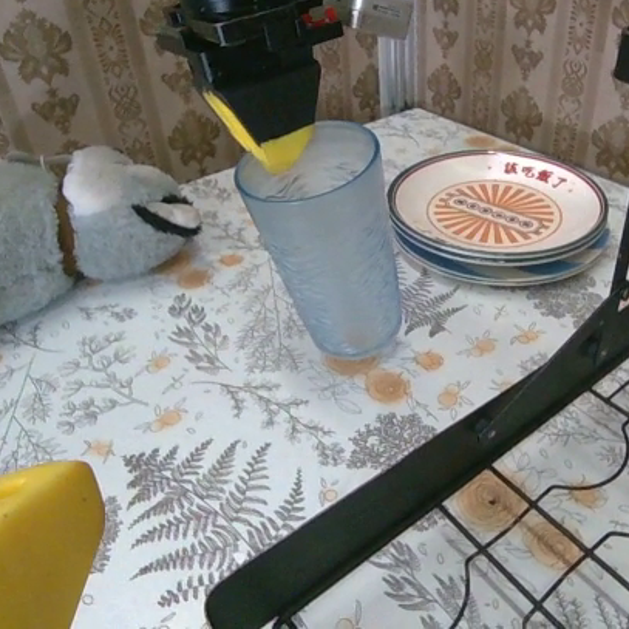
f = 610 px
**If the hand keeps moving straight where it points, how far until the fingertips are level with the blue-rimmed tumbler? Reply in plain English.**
Counting only the direction the gripper points, the blue-rimmed tumbler is ahead of the jaw tips by 22.9 cm.

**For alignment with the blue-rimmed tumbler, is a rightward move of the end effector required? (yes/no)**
No.

